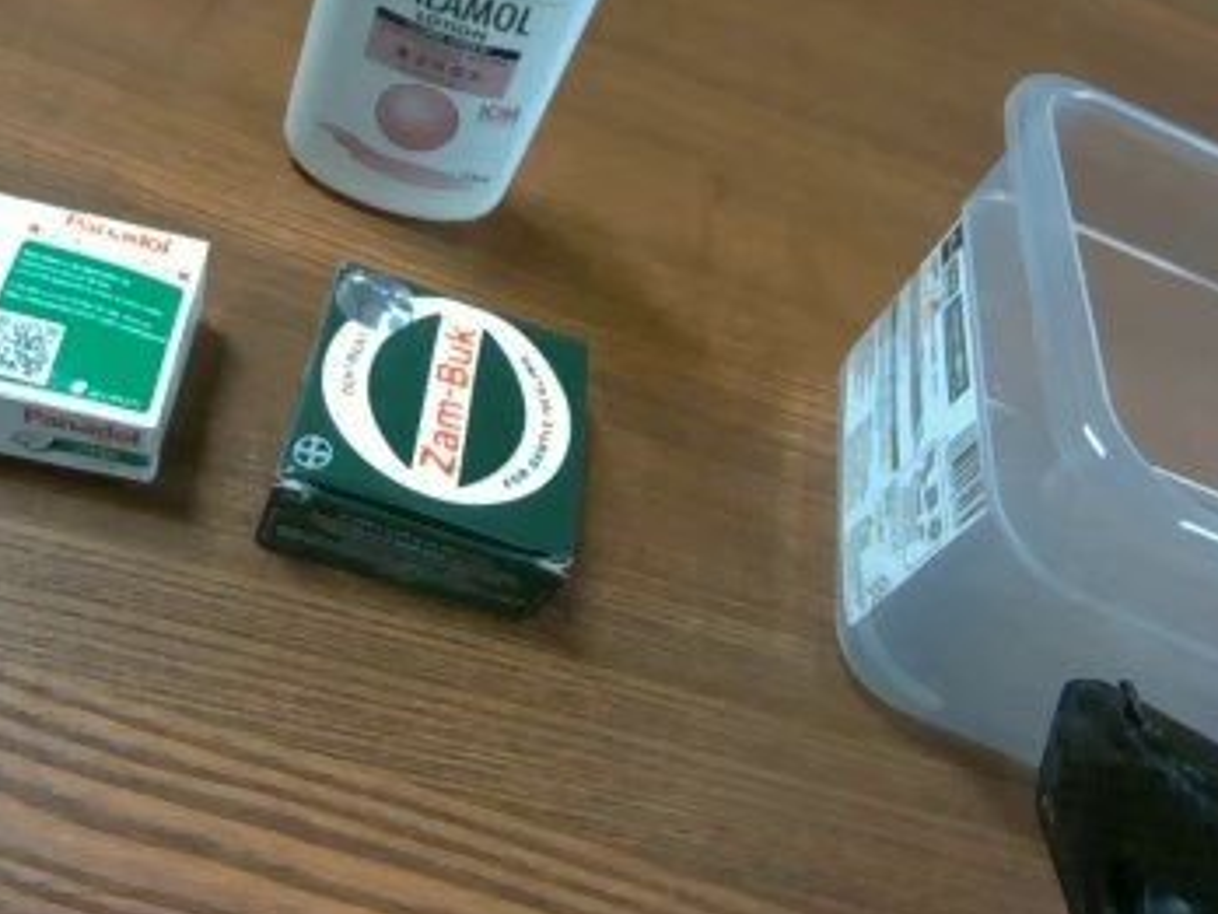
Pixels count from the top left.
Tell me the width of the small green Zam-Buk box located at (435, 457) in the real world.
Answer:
6.0 centimetres
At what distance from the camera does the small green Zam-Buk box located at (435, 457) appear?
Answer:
23.2 centimetres
